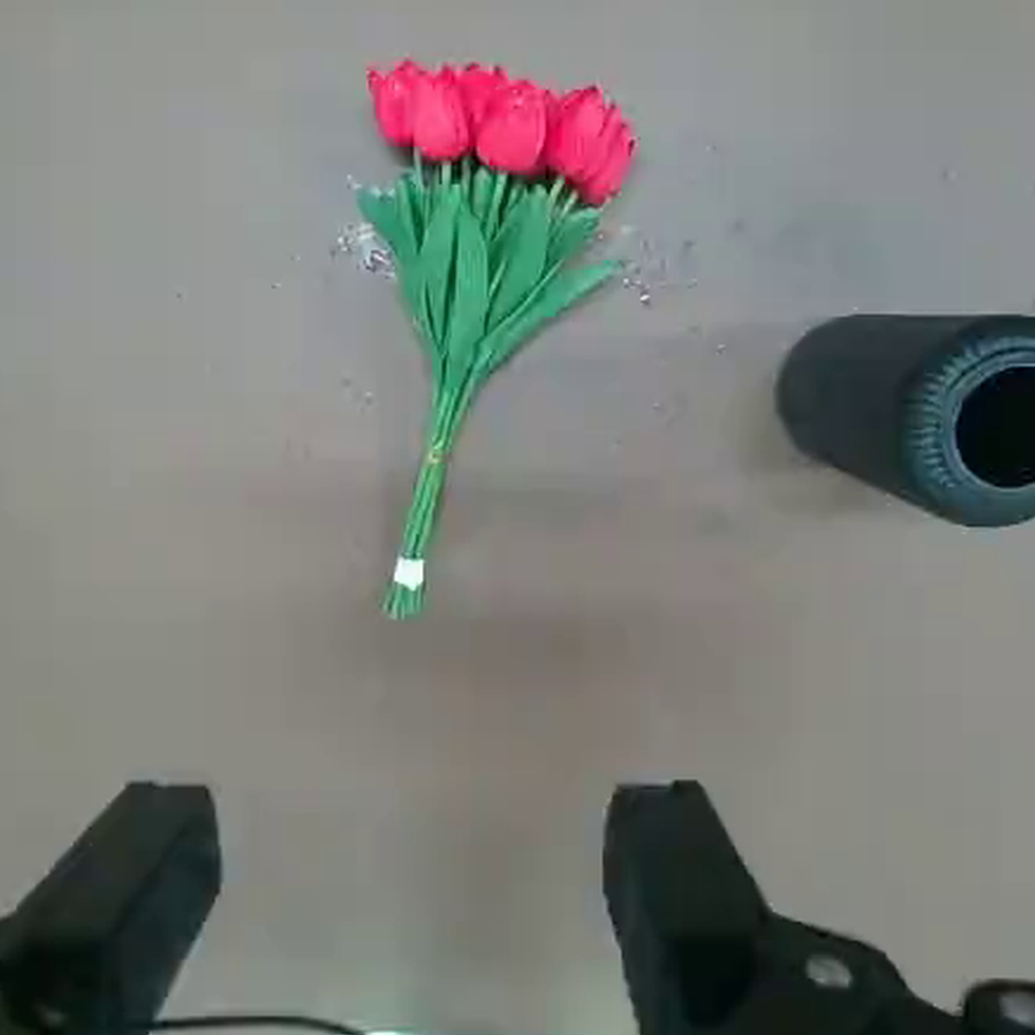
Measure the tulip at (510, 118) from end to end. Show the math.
Physical size ≈ 4.9 cm
Edges: (510, 86), (510, 171)
Size in the image = 171 - 86 = 85 px
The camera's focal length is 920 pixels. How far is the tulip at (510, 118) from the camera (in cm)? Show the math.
Distance from the camera = focal length * physical size / size in the image = 920 * 4.9 / 85 = 53.0 cm
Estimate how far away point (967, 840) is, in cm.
65.2
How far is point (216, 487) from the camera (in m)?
0.602
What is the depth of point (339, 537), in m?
0.609
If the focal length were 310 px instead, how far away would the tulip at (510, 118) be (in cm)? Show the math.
Distance from the camera = focal length * physical size / size in the image = 310 * 4.9 / 85 = 17.9 cm
